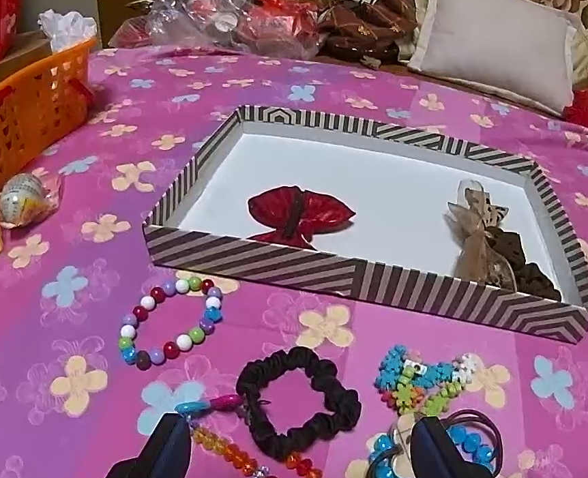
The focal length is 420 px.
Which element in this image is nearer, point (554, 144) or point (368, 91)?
point (554, 144)

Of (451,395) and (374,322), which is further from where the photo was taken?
(374,322)

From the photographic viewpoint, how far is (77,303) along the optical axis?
26.8 centimetres

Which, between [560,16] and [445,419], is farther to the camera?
[560,16]

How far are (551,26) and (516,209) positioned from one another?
2.745ft

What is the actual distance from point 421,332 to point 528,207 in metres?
0.235

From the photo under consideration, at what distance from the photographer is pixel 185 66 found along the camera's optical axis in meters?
0.706

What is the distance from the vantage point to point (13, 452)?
17.8cm

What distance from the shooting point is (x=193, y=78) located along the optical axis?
2.149ft

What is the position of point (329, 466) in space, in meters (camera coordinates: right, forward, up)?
(0.018, 0.188, -0.113)

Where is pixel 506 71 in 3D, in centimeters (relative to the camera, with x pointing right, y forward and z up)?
(47.6, 83.1, 41.0)

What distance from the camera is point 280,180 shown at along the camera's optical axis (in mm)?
392

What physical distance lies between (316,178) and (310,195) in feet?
0.193

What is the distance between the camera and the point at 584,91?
0.819 metres

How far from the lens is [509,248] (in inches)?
10.82

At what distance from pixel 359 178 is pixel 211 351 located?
23.2 centimetres

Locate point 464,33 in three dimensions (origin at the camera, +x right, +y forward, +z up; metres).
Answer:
(0.391, 0.862, 0.510)

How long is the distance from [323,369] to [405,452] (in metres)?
0.065

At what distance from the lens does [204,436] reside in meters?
0.196

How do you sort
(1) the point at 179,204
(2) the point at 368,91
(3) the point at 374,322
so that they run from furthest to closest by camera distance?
(2) the point at 368,91 → (1) the point at 179,204 → (3) the point at 374,322

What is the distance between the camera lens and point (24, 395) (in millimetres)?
208

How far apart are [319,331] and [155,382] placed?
105 mm

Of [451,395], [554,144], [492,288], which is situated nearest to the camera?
[451,395]
